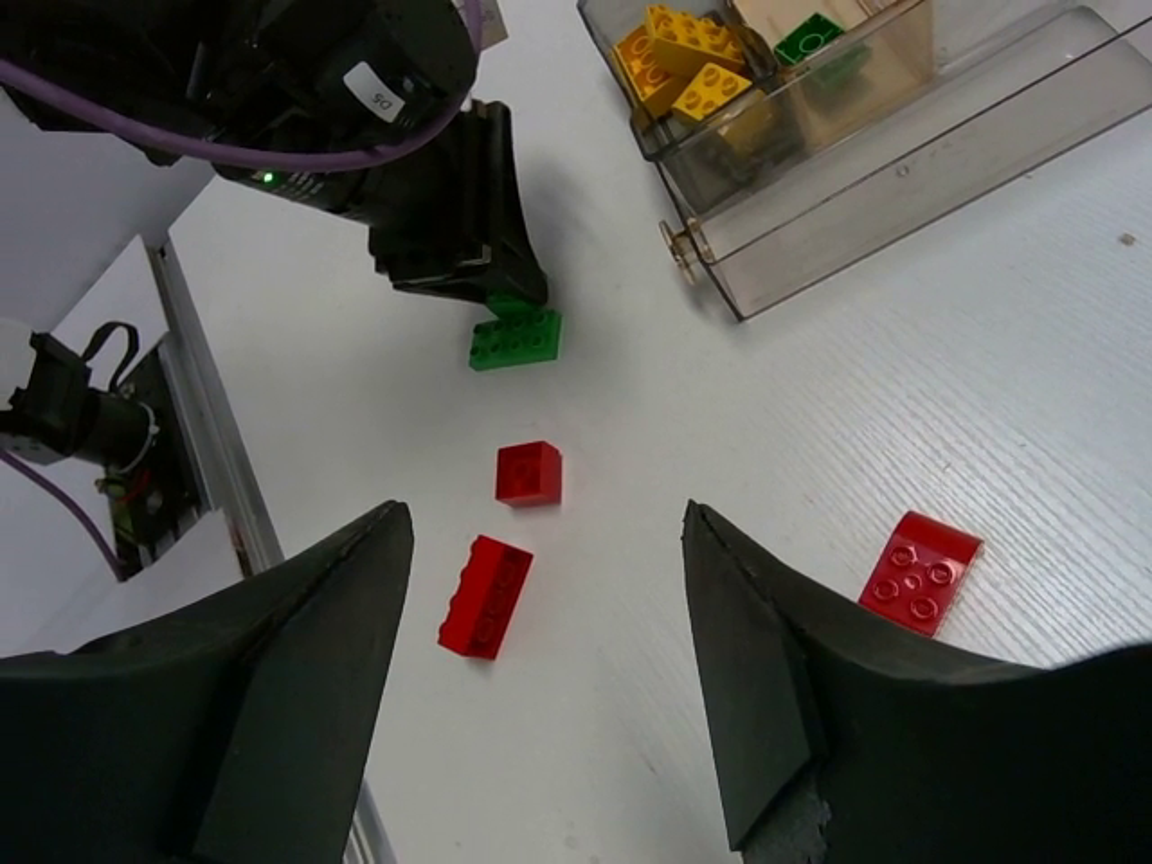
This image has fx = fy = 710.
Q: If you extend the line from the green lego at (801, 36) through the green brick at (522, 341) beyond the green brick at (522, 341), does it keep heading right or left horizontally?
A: Left
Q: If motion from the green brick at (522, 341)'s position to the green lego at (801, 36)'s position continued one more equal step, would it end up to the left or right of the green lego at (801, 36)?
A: Right
